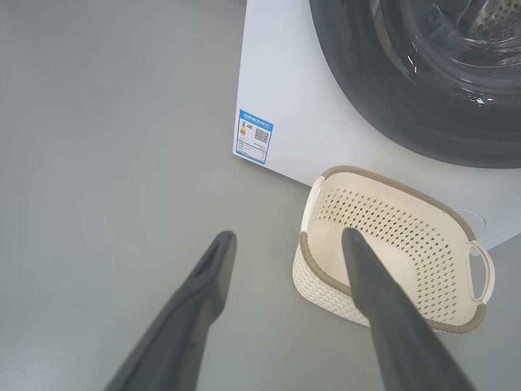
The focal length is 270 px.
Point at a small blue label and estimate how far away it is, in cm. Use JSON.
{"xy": [254, 128], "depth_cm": 46.3}
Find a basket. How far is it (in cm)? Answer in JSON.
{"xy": [420, 238], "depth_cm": 48.3}
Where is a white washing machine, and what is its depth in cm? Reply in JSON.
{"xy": [471, 96], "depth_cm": 31.3}
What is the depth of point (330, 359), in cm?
36.5
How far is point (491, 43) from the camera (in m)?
0.296
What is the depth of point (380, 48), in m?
0.308
